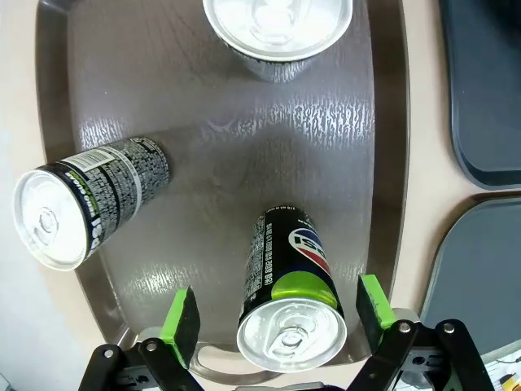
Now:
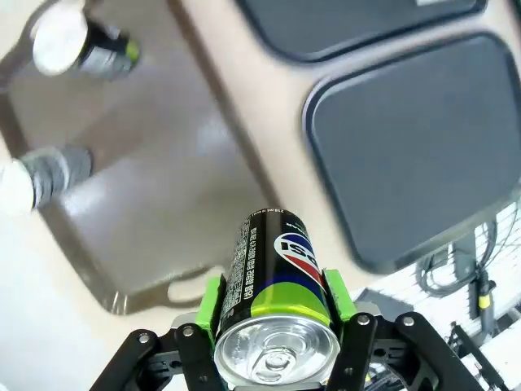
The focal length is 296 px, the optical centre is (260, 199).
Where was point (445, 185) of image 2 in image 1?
[499, 321]
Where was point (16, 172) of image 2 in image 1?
[60, 198]
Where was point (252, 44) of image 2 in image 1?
[437, 130]
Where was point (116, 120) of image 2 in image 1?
[226, 140]
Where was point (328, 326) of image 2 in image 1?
on the gripper
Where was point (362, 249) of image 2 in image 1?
hidden
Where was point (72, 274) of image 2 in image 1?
[75, 286]
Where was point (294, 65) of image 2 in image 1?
[461, 173]
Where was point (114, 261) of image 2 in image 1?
[141, 299]
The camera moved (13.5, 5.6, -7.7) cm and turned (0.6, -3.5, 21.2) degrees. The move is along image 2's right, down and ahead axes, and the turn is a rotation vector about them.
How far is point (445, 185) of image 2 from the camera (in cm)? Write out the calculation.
In image 1: (499, 321)
Lens distortion: too large to triangulate
Estimated depth ≈ 33.6 cm
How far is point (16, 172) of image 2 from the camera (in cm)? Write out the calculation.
In image 1: (60, 198)
Lens distortion: too large to triangulate
Estimated depth ≈ 19.3 cm
